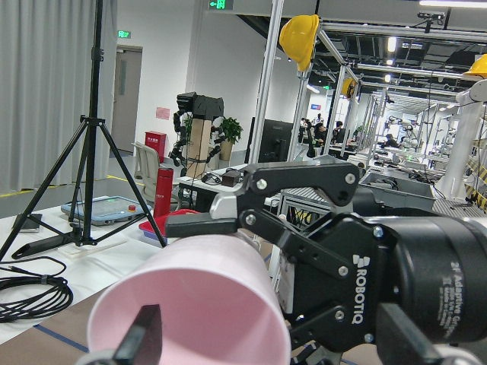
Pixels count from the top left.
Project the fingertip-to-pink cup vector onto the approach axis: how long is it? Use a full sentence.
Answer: Projected onto the approach axis, the distance from the fingertips to the pink cup comes to 3.3 centimeters.
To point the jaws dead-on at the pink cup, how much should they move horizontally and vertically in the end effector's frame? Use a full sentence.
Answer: The end effector points straight at the pink cup after shifting 3.3 centimeters left and 0.0 centimeters up.
